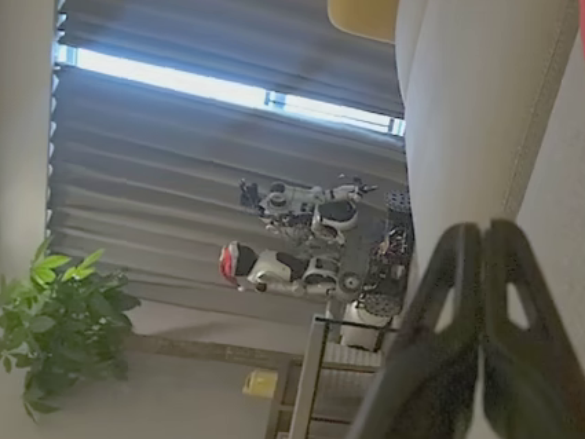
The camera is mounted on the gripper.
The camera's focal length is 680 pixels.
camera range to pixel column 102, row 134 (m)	4.2
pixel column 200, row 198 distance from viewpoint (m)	4.3
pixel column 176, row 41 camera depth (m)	4.0
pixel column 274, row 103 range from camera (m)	4.0
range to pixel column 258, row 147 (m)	4.1
